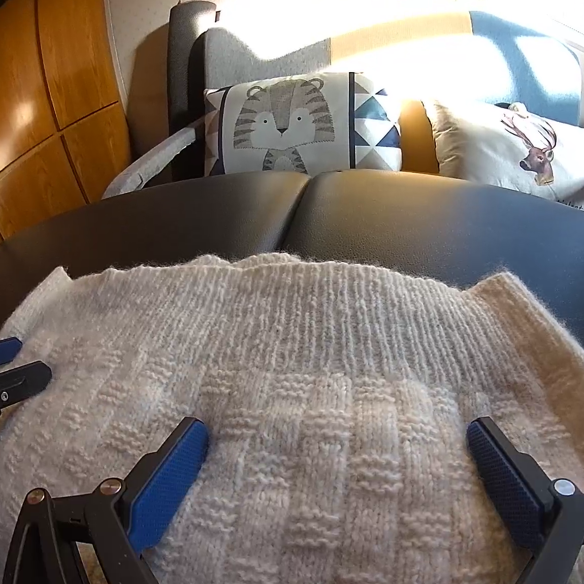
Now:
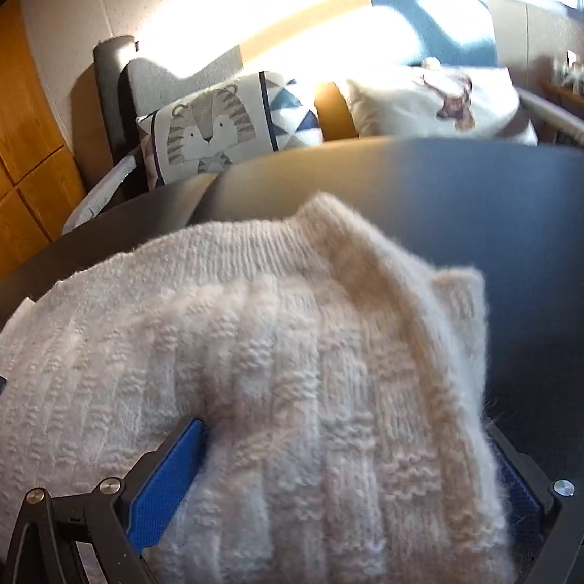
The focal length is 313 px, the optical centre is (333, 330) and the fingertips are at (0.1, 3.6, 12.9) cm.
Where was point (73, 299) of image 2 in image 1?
[141, 311]
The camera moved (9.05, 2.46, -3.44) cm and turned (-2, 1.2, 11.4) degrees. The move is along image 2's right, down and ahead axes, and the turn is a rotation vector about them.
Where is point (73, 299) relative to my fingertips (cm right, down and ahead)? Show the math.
Match in image 1: (141, 311)
Lens distortion: too large to triangulate
Estimated depth ~ 16.5 cm
Right of the camera ~ -18.6 cm
Down from the camera ~ -2.2 cm
Offset = (right, down, depth) - fingertips = (-18.6, -2.2, 16.5) - (0.1, 3.6, 12.9) = (-18.7, -5.8, 3.6) cm
Between the fingers? no
